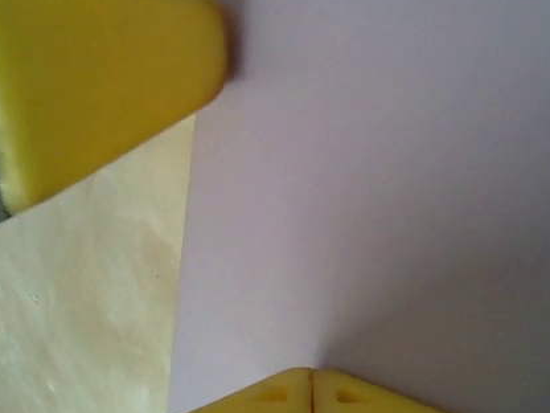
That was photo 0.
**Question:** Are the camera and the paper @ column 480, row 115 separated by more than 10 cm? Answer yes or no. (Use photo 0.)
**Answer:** no

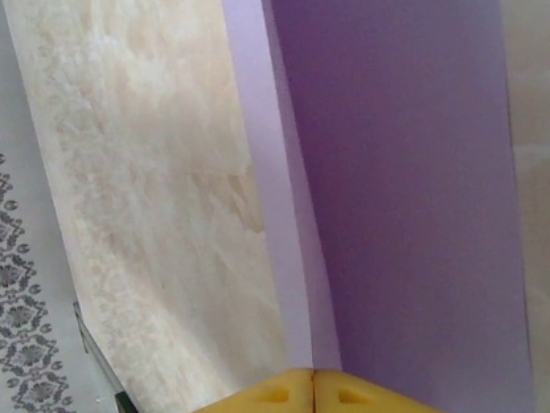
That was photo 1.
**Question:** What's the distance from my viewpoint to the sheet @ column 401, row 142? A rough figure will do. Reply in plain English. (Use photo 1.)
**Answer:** The sheet @ column 401, row 142 lies at roughly 11 cm from the camera.

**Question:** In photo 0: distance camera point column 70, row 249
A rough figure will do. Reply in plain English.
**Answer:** Measured from the camera, point column 70, row 249 is 16 cm away.

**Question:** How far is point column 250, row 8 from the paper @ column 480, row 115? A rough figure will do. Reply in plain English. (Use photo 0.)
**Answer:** Going straight from point column 250, row 8 to the paper @ column 480, row 115 covers 5 cm.

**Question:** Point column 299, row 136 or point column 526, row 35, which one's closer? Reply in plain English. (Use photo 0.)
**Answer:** Between point column 299, row 136 and point column 526, row 35, the nearer to the camera turns out to be point column 526, row 35.

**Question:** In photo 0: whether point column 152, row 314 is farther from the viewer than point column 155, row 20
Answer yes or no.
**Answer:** yes

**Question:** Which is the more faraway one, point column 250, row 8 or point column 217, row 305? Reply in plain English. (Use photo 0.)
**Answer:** Comparing how far point column 250, row 8 and point column 217, row 305 are from the camera, the farther is point column 217, row 305.

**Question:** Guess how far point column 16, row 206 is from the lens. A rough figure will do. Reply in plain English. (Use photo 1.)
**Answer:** The camera's distance to point column 16, row 206 comes out to 67 cm.

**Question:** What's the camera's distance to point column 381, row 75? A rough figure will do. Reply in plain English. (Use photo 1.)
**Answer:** The z-distance from the camera to point column 381, row 75 is 11 cm.

